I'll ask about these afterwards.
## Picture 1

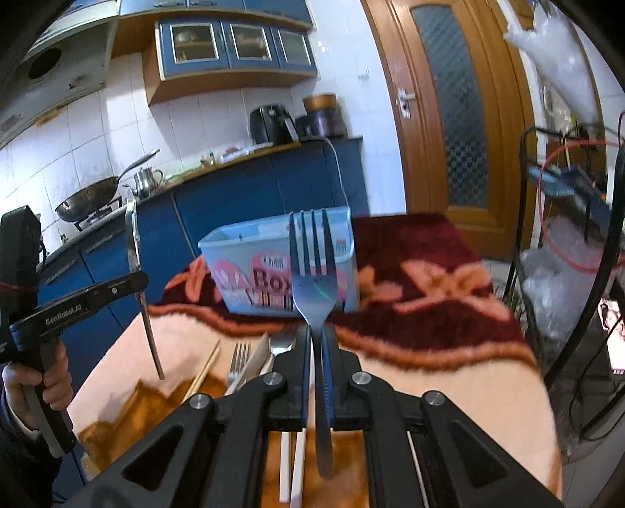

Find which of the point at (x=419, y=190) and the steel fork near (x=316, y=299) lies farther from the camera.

point at (x=419, y=190)

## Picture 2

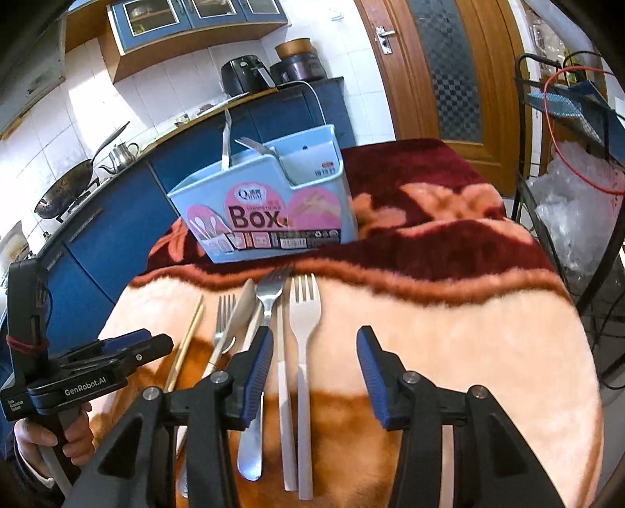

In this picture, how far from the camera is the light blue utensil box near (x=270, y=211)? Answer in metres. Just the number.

0.218

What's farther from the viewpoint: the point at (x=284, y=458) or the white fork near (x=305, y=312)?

white fork near (x=305, y=312)

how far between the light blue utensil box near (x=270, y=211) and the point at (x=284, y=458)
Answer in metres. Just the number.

0.200

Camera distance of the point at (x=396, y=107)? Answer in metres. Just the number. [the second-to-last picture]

1.083

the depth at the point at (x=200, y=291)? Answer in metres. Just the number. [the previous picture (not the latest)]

0.401

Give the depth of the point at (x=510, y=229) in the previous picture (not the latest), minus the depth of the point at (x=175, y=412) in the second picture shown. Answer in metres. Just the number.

0.968

